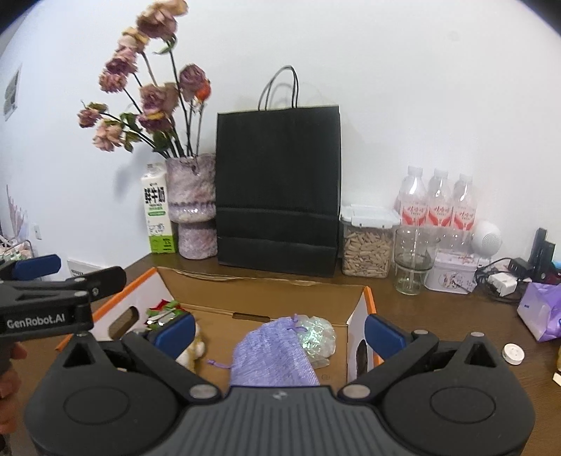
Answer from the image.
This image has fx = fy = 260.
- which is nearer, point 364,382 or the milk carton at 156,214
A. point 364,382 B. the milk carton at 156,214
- A
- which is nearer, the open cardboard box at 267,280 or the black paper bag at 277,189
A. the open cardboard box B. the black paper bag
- A
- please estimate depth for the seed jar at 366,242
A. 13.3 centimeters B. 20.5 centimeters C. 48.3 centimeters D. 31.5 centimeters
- C
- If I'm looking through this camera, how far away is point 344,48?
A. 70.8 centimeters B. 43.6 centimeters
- B
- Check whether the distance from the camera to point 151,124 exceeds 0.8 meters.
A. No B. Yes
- A
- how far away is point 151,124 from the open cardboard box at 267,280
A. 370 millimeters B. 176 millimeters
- A
